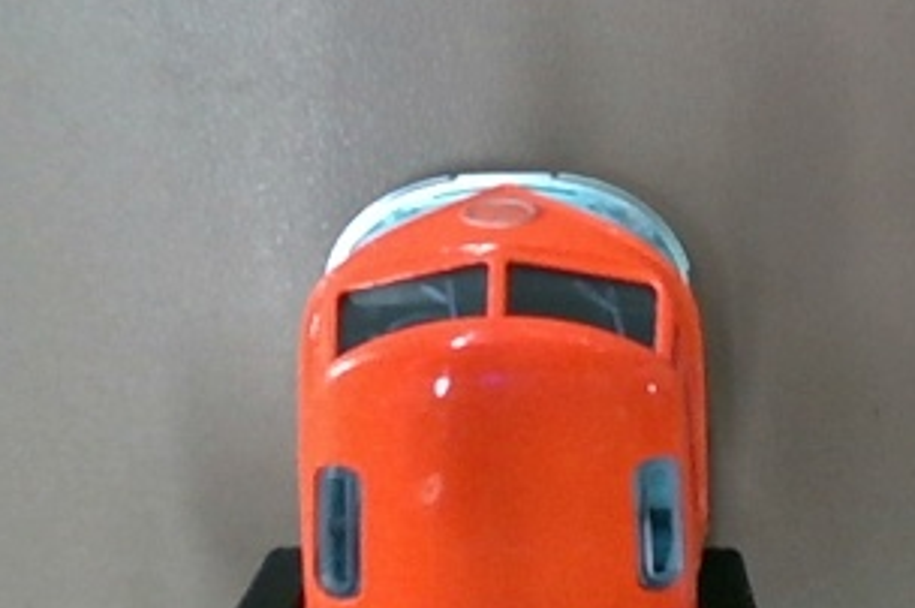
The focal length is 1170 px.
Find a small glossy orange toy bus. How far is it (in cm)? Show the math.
Pixel: (501, 377)
Opposite edges: (302, 525), (705, 525)
Span in pixels = 705 - 302 = 403 px
Actual span ≈ 4.5 cm
Distance = focal length × actual span / span in pixels = 1170 × 4.5 / 403 = 13.1 cm
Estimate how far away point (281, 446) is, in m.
0.164
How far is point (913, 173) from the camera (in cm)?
16.2
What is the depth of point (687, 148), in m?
0.161
